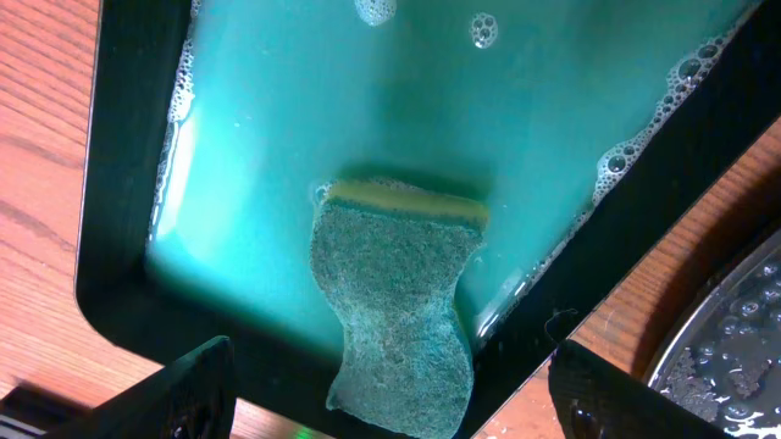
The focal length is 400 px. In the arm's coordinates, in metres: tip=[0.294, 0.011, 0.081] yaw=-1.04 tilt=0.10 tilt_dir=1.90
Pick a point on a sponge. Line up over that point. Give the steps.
Sponge: at (397, 235)
Going straight down, the gripper lands at: (407, 239)
Error right in the picture ≈ -0.004 m
Error up in the picture ≈ 0.001 m
Picture right, in the arm's axes = (cos(yaw), sin(yaw)) = (cos(-1.04), sin(-1.04)) = (0.506, -0.862)
Picture up, in the arm's axes = (-sin(yaw), cos(yaw)) = (0.862, 0.506)
Move = error right × picture right + error up × picture up = -0.004 × (0.506, -0.862) + 0.001 × (0.862, 0.506) = (-0.001, 0.004) m
Goal = tip + move = (0.294, 0.011) + (-0.001, 0.004) = (0.293, 0.015) m
Length of the move = √((-0.001)² + 0.004²) = 0.004 m
Lined up before moving (within 0.02 m)? 0.004 < 0.02, so yes
